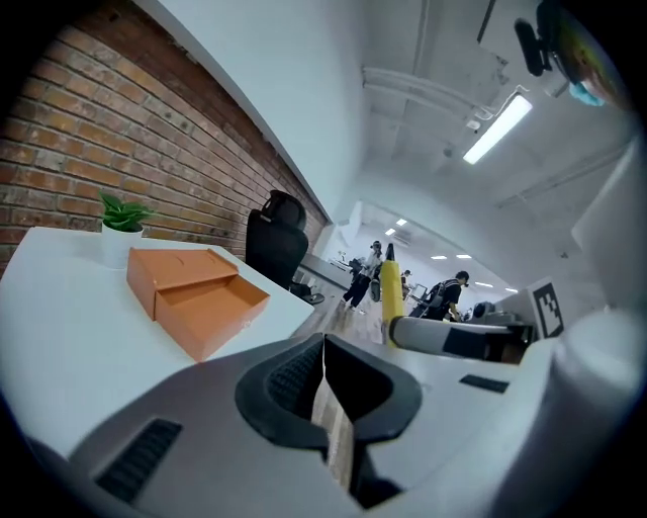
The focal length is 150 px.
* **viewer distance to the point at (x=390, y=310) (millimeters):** 125
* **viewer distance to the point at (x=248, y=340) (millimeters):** 283
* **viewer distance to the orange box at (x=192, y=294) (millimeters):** 283
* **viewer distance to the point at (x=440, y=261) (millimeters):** 3867
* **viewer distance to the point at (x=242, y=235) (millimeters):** 1049
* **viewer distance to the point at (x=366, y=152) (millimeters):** 2549
